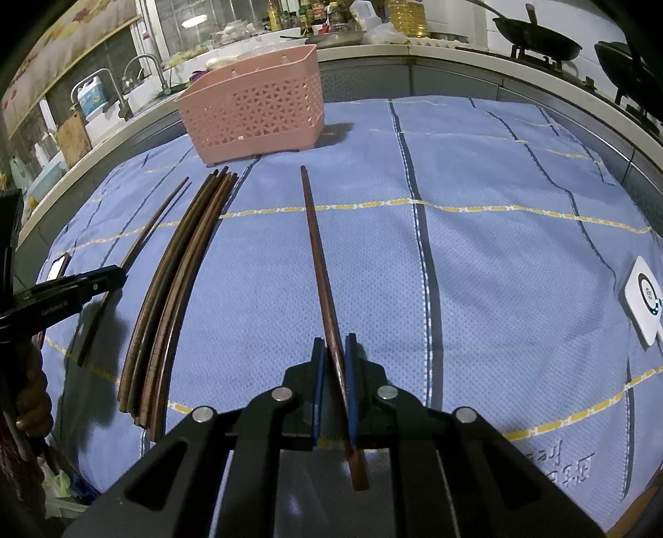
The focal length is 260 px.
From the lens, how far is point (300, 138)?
24.0 centimetres

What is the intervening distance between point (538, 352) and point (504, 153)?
0.227m

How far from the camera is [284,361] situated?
127mm

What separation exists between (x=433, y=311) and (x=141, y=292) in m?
0.219

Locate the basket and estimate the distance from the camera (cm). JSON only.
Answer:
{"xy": [257, 108], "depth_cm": 21.0}

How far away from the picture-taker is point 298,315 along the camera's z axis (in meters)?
0.141

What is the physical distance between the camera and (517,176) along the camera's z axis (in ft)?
0.607

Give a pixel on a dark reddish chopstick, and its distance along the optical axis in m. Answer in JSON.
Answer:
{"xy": [316, 257], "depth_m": 0.159}

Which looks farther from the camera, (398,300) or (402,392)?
(398,300)

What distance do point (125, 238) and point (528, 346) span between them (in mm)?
377

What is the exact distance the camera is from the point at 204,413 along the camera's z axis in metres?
0.064

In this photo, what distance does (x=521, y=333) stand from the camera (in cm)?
11.0

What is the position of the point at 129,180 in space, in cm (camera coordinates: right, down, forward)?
(-38.1, -19.2, 33.2)

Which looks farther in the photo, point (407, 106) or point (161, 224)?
point (407, 106)

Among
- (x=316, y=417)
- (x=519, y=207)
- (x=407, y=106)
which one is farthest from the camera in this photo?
(x=407, y=106)

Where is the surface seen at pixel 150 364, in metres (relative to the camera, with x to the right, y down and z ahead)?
(-0.121, 0.054, 0.129)

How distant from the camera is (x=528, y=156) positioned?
0.669ft

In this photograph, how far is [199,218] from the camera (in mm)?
202

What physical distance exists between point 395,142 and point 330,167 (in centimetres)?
8.4
